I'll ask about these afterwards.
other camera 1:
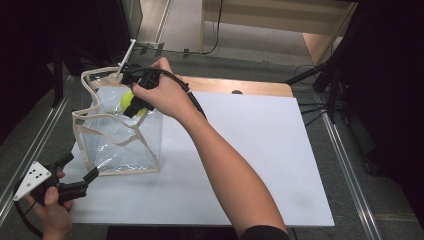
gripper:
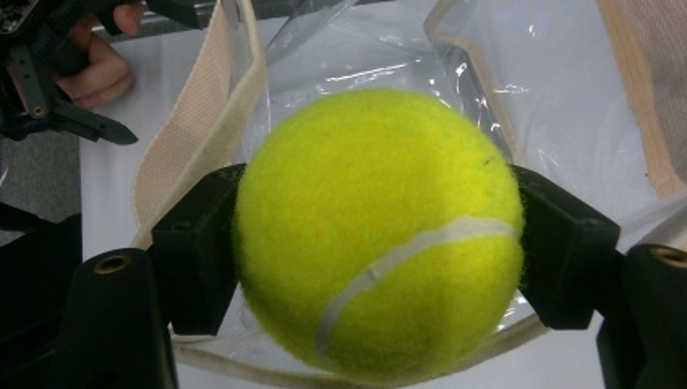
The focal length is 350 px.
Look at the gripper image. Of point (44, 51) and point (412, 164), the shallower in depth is point (412, 164).
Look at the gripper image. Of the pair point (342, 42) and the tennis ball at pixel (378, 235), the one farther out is point (342, 42).
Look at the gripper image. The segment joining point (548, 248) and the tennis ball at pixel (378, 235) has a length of 4.1 cm.
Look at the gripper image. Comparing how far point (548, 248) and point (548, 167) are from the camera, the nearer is point (548, 248).
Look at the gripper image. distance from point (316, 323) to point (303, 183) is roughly 2.7 cm
